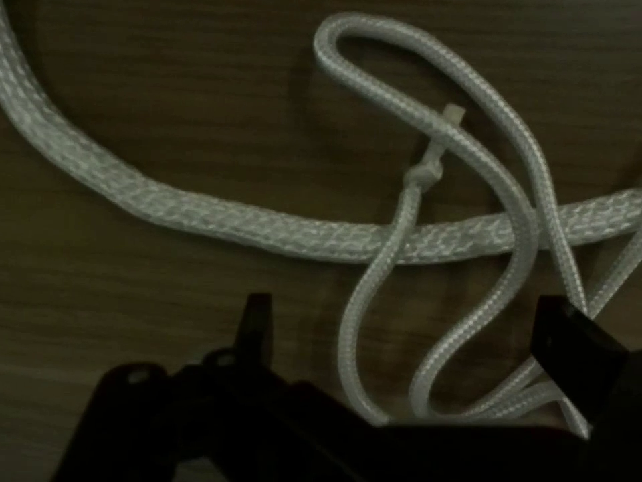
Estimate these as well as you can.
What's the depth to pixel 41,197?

17.6 cm

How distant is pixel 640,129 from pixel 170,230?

16.3 cm

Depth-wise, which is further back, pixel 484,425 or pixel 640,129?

Pixel 640,129

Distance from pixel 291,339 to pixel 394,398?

4.6 cm

